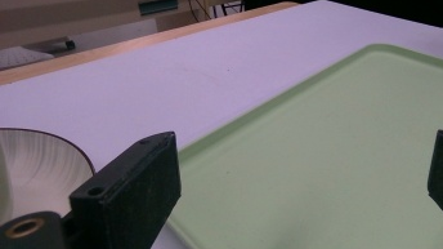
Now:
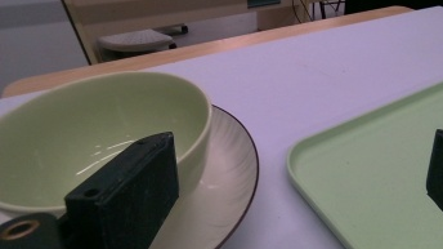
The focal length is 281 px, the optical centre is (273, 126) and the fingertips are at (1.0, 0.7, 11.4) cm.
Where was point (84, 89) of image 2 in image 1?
out of view
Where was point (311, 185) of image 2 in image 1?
[184, 208]
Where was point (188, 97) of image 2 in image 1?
out of view
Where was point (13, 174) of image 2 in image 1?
out of view
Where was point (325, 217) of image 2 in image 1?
[195, 248]
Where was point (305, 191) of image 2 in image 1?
[175, 217]
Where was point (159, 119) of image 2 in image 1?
out of view
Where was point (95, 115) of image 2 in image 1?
out of view
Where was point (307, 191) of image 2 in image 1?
[174, 219]
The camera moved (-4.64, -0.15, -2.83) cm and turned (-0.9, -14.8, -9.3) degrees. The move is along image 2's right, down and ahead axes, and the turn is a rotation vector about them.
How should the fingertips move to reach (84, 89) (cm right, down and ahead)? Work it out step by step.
Same point in image 1: out of view, so can't triangulate
Estimated depth ≈ 19.4 cm
Right of the camera ≈ -13.2 cm
Down from the camera ≈ -2.6 cm
Offset = (right, down, depth) - fingertips = (-13.2, -2.6, 19.4) - (1.0, 0.7, 11.4) = (-14.2, -3.3, 8.0) cm
Between the fingers? no
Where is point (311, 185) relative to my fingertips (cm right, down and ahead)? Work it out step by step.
Same point in image 1: (184, 208)
Lens distortion: small
Without the rotation = (184, 208) rotated by (0.9, 14.8, 9.3) degrees = (248, 190)
Disparity in x = 248 - 311 = -63 px
Pixels from centre = 248 - 273 = -25 px
Depth = (focal length × move right - pixels from centre × move ahead) / disparity = (281 × (-4.64) - (-25) × (-2.83)) / (-63) = (-1303.84 - 70.75) / (-63) = -1374.59 / (-63) = 21.8 cm
Right of the camera = (x - centre x) × depth / focal length = (311 - 273) × 21.8 / 281 = 2.9 cm
Down from the camera = (y - centre y) × depth / focal length = (185 - 126) × 21.8 / 281 = 4.6 cm
Offset = (right, down, depth) - fingertips = (2.9, 4.6, 21.8) - (1.0, 0.7, 11.4) = (1.9, 3.9, 10.4) cm
Between the fingers? no
